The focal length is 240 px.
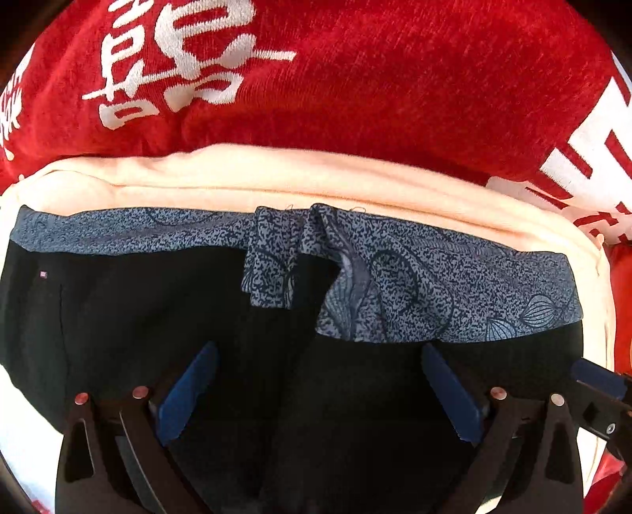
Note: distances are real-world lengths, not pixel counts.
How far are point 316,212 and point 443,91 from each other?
10.7cm

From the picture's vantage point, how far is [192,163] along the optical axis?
16.0cm

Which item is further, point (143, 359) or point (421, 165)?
point (421, 165)

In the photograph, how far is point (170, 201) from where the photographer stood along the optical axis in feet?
0.508

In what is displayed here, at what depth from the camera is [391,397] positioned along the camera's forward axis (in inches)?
3.54

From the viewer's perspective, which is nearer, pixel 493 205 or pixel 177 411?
pixel 177 411

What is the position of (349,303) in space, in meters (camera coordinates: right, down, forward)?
(0.015, 0.017, 0.100)

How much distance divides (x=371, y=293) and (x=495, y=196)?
0.493ft

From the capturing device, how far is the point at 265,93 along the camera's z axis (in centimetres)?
11.9

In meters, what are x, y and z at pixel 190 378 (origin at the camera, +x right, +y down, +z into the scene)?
(-0.048, 0.044, 0.077)

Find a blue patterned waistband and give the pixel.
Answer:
(415,273)

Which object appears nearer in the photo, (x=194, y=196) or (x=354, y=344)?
(x=354, y=344)

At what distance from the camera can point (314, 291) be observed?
0.104m

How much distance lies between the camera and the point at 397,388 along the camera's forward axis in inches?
3.62

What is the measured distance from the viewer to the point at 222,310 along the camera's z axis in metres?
0.108

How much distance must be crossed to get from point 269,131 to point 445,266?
142 millimetres

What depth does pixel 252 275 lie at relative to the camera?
0.352 feet

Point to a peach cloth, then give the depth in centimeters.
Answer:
[277, 178], 15.3 centimeters
